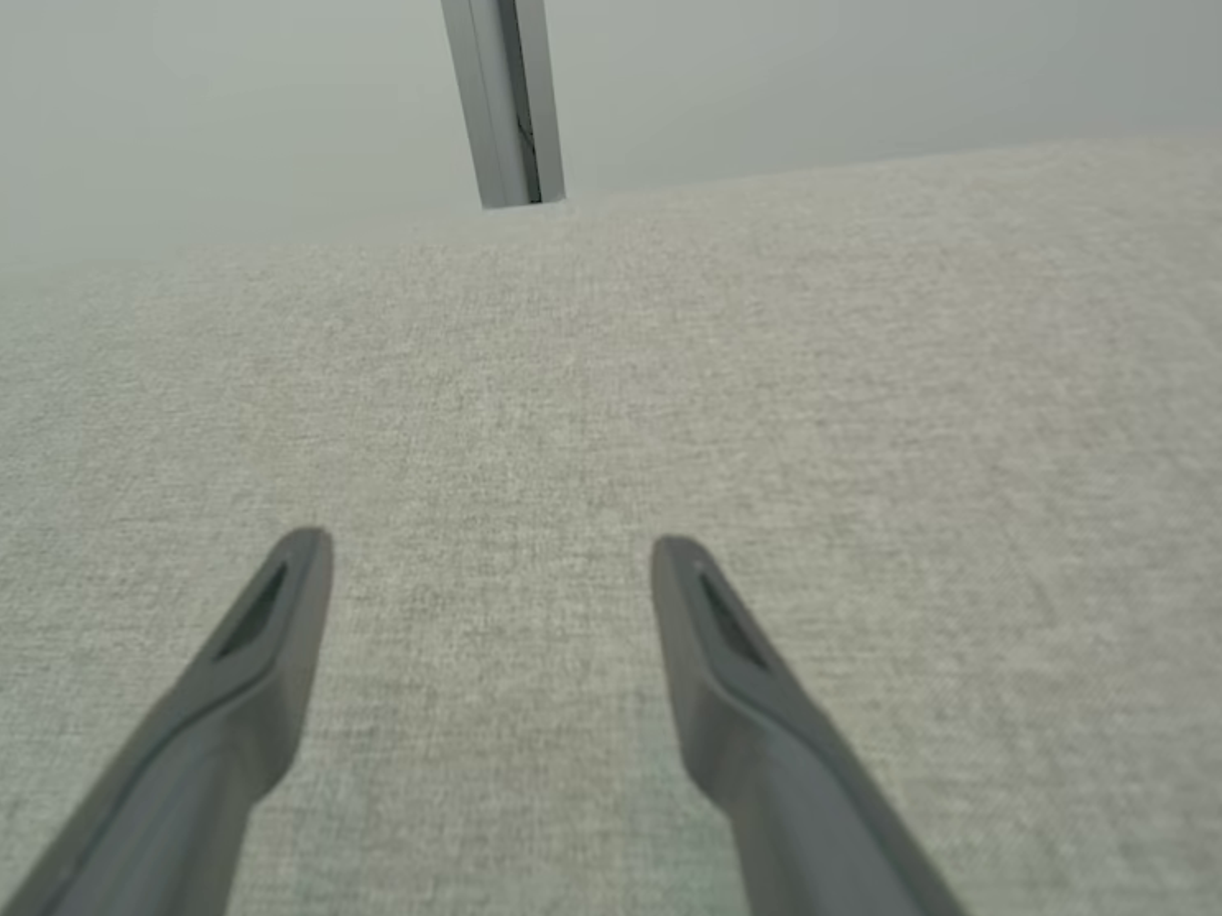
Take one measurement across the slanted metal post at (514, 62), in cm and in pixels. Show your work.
Real span ≈ 6.6 cm
Endpoints: (454, 70), (550, 58)
Apparent span = √((550 - 454)² + (70 - 58)²) = 97 px
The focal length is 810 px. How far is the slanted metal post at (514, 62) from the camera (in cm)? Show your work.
Distance = focal length × real span / apparent span = 810 × 6.6 / 97 = 55.1 cm
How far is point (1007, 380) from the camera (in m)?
0.168
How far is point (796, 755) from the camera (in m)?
0.073
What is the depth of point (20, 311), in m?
0.309
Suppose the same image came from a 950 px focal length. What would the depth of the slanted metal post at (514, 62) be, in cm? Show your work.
Distance = focal length × real span / apparent span = 950 × 6.6 / 97 = 64.6 cm
